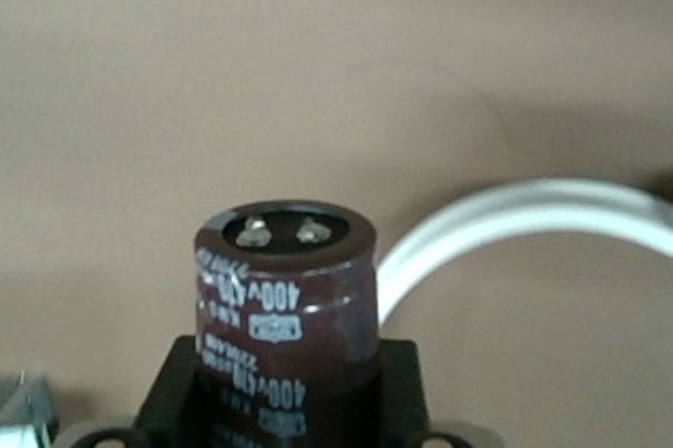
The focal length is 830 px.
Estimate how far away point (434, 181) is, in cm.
30.5
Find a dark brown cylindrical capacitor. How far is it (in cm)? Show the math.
Location: (281, 359)
Edges: (211, 399), (378, 399)
Size in the image = 378 - 211 = 167 px
Actual size ≈ 2.8 cm
Distance from the camera = focal length * actual size / size in the image = 830 * 2.8 / 167 = 13.9 cm
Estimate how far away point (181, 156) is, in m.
0.312
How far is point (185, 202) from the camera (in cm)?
31.7
